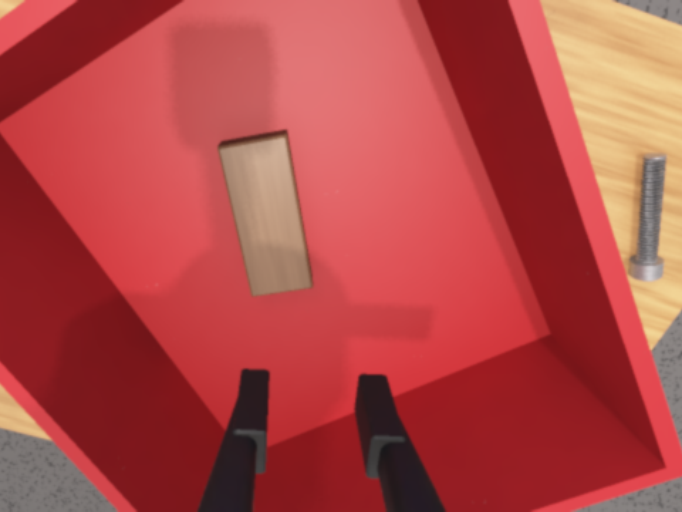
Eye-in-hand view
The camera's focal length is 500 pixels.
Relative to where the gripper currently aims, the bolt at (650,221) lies 0.145 m to the right and 0.005 m up.
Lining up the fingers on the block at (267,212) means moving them 0.014 m to the left and 0.010 m up.
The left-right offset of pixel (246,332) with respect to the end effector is 0.025 m to the left.
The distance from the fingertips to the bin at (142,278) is 0.137 m.
